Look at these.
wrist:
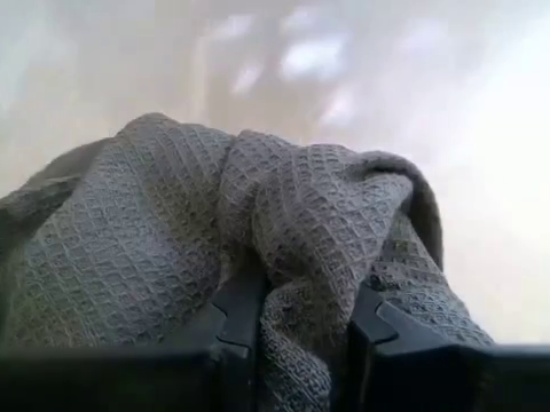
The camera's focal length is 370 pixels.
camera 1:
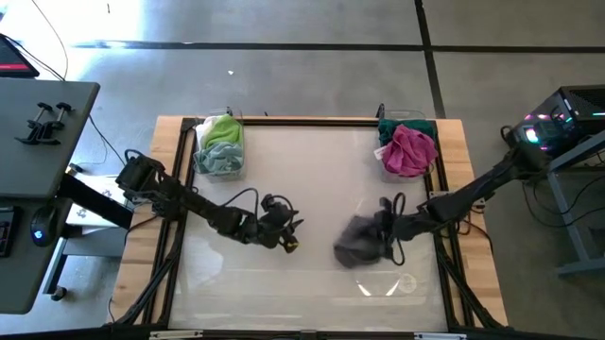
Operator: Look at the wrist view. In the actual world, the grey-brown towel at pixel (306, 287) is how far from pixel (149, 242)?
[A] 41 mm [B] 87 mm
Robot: [A] 41 mm
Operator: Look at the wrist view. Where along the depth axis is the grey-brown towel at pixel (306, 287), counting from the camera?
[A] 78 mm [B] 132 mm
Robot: [A] 78 mm
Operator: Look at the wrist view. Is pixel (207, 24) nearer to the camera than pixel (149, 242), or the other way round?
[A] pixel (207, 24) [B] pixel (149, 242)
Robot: [B] pixel (149, 242)
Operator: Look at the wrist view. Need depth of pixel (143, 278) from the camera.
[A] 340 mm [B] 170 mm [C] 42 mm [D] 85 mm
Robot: [D] 85 mm
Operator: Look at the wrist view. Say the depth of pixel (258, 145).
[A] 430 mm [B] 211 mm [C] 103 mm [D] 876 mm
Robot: [C] 103 mm
